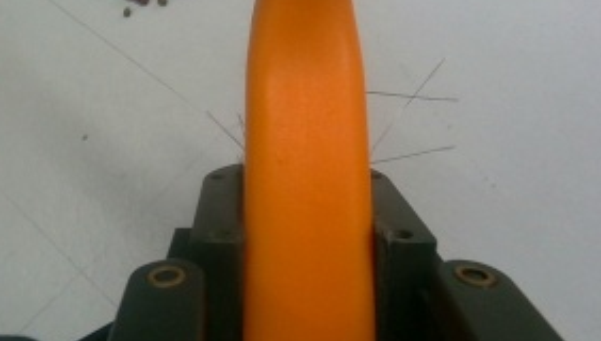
Do you think pixel (231, 79) or pixel (297, 197) is closer to the camera? Reply in plain English.
Pixel (297, 197) is in front.
What distance separates pixel (118, 186) from the camera? Roughly is fine. Reply in plain English.
Around 21cm.
Which is closer: pixel (199, 156), pixel (301, 96)? Reply in plain English.
Pretty sure it's pixel (301, 96).
Find the real distance, not the image one, between pixel (148, 45) and pixel (231, 79). Roughly is fine. Reply in plain English.
5cm
the depth at pixel (148, 45)? Roughly is fine. Reply in plain English.
Close to 24cm.
Tell me how far into the scene pixel (184, 120) sits, measured from the camera. Roughly is fine. Reply in plain English.
It's 22cm away.
Distance, pixel (184, 120) to pixel (118, 186)? Roughly is fine. Reply in plain English.
I get 5cm.
